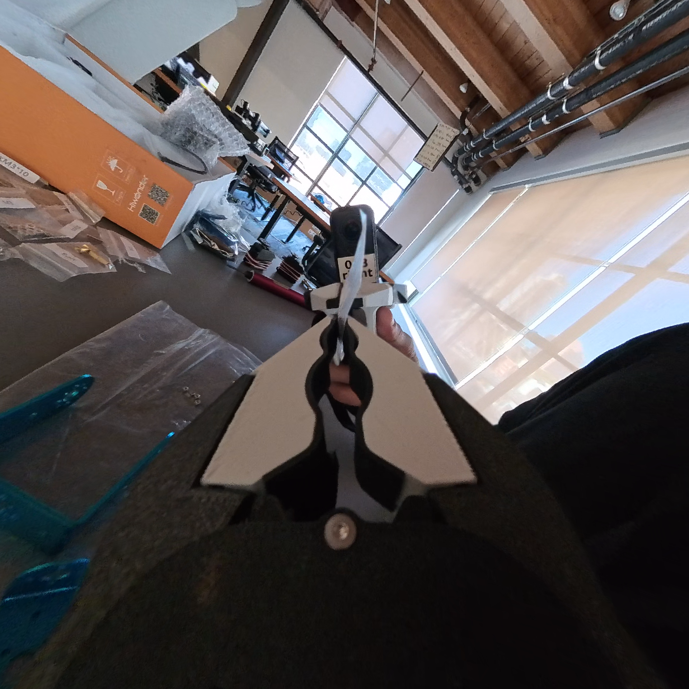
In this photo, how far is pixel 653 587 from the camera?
16.8 cm

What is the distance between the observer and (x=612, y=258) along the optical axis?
7.209 ft

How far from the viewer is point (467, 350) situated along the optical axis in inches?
117.25

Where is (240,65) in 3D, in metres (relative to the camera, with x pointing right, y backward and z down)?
(-1.696, -4.720, -4.556)

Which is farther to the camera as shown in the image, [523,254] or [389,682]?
[523,254]

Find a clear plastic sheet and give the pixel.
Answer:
[149, 357]

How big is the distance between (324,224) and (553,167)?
308.3 cm

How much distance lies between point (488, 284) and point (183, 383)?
363.3 cm

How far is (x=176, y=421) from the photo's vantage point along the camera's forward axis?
19.8 cm

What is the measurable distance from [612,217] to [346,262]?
3.213m

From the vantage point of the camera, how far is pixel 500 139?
3.795 m

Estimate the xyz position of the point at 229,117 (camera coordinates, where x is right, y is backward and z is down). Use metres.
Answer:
(-0.945, -2.366, -1.855)

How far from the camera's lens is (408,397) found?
0.282 feet

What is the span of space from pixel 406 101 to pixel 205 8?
19.130 ft

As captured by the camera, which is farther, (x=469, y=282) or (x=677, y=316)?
(x=469, y=282)

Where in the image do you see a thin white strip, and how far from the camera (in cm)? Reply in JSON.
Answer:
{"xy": [352, 276], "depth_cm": 14.2}

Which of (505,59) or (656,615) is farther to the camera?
(505,59)

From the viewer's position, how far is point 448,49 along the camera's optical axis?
3506mm

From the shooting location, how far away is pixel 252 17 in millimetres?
4469

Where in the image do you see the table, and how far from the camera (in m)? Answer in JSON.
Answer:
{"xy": [112, 290], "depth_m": 0.244}
